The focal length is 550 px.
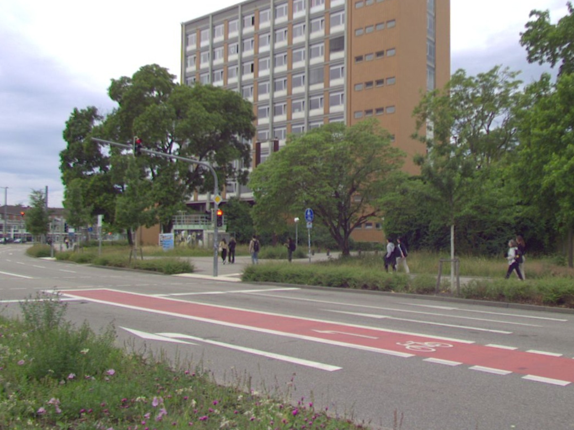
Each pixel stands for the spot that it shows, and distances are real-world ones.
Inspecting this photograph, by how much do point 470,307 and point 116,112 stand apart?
5130 cm

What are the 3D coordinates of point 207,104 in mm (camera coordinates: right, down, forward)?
(-8383, -11364, 59186)

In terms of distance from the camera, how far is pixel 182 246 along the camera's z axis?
51755mm

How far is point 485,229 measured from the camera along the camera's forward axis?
109 ft

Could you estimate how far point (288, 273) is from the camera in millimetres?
21700

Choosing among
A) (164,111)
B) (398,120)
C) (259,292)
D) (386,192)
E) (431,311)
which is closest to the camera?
(431,311)

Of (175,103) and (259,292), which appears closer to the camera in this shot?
(259,292)

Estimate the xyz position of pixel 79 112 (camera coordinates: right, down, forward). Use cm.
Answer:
(-2287, -1101, 6297)

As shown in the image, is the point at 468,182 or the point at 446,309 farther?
the point at 468,182

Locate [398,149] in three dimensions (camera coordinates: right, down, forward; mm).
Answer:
(6443, -3658, 31464)

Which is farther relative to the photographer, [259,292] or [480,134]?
[480,134]

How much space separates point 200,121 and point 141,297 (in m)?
42.2

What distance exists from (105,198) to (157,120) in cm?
959

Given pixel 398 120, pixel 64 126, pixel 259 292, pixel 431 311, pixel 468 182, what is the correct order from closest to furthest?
pixel 431 311, pixel 468 182, pixel 259 292, pixel 64 126, pixel 398 120

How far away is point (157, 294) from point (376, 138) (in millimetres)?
16230

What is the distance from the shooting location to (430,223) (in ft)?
117

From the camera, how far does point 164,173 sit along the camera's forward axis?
57097mm

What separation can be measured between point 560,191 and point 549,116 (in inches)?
117

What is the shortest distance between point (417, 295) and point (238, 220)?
44994 millimetres

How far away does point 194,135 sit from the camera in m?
58.8

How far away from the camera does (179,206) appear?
188ft

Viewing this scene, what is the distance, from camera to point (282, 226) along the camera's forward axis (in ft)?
103

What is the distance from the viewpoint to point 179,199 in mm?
57747
